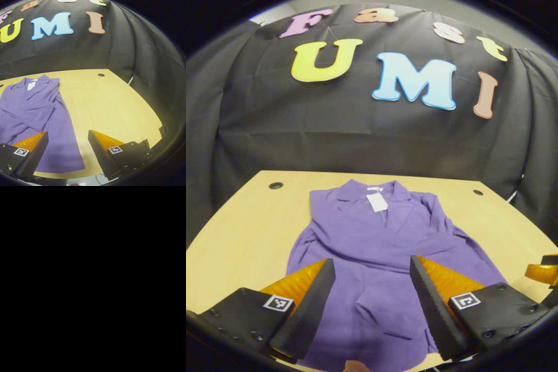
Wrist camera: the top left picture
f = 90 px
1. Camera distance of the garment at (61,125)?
Depth: 8.9 inches.
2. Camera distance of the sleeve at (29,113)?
Depth: 8.2 inches.
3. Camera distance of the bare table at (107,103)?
Depth: 13.9 inches.
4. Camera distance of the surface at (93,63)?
Depth: 26.8 inches.
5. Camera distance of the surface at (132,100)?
Depth: 15.4 inches.
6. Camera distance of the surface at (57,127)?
Depth: 8.6 inches.
